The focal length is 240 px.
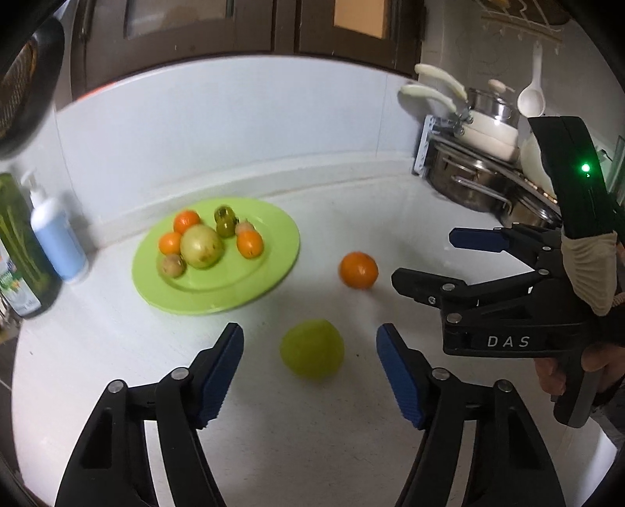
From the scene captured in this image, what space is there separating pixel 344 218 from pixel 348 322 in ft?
0.628

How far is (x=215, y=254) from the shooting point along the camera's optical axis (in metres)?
0.253

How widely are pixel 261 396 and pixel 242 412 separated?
0.021 meters

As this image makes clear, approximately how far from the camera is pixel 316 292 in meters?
0.258

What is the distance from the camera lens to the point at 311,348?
0.164 meters

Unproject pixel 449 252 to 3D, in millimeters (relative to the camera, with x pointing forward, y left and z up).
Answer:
(324, -215, 19)

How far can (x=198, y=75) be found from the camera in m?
0.234

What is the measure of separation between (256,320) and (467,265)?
30.4 cm

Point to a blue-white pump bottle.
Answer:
(54, 234)

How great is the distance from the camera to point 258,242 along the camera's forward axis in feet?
0.896

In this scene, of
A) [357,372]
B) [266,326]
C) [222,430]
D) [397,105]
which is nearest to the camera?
[222,430]

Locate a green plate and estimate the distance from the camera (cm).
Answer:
[274, 249], 28.7 cm

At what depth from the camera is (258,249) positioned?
274 millimetres

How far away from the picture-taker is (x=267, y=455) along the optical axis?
13.6cm

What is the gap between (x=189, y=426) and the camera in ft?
0.166

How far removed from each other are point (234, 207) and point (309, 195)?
0.141m

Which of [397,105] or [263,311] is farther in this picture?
[397,105]

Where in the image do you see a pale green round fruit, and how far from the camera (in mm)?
[200, 246], 242 mm

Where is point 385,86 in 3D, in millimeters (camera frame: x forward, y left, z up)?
(373, -155, 365)

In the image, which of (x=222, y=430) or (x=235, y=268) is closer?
(x=222, y=430)
